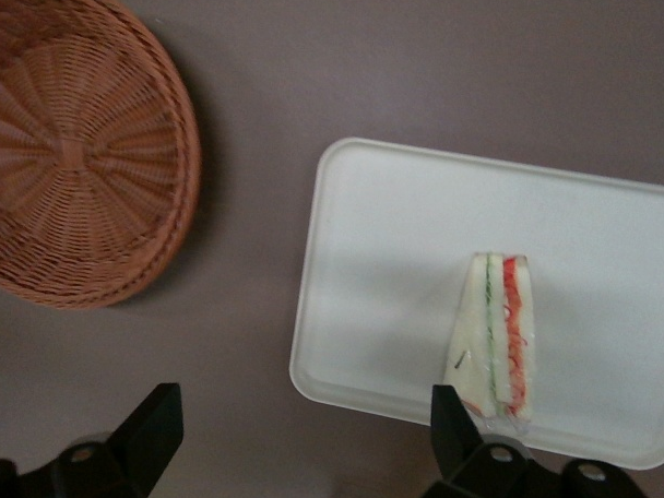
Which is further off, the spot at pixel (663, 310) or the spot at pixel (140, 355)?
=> The spot at pixel (140, 355)
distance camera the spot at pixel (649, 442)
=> Approx. 397 mm
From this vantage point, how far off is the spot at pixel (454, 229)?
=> Approx. 390 mm
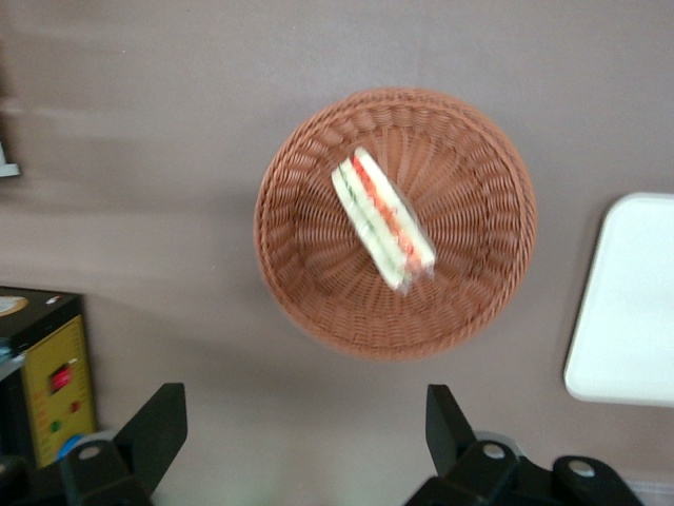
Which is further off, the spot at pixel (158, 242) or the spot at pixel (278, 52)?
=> The spot at pixel (158, 242)
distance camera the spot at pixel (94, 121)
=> Approx. 458 mm
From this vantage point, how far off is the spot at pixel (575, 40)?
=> Approx. 415 mm
